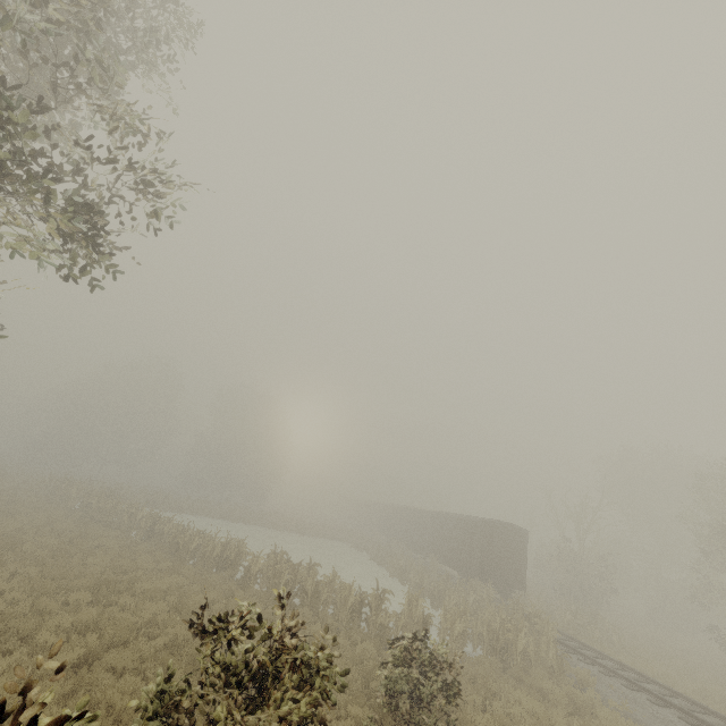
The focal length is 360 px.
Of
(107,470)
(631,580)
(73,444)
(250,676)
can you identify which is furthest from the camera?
(107,470)

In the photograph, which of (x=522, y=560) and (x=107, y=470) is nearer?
(x=522, y=560)

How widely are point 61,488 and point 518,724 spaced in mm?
31680

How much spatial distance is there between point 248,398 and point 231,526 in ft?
67.1

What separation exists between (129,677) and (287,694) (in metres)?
5.68

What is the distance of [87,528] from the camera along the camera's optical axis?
19859mm

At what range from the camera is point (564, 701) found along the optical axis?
36.5 ft

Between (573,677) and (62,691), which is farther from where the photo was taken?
(573,677)

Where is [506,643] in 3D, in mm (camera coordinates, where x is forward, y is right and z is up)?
(14742, 5828, -11402)

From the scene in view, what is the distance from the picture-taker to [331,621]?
13680 mm

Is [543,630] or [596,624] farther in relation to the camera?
[596,624]

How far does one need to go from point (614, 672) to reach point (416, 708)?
11.4 m

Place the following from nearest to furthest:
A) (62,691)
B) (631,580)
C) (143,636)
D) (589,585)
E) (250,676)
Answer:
(250,676) < (62,691) < (143,636) < (589,585) < (631,580)

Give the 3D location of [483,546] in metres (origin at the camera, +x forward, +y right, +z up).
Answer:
(23.91, 7.96, -12.07)

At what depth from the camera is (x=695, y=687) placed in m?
15.8

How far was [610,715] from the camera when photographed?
10953 mm

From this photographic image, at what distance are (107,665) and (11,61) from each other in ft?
43.9

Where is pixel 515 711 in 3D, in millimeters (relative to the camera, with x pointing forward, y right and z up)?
(9875, 4151, -9489)

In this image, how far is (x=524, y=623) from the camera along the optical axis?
1582 cm
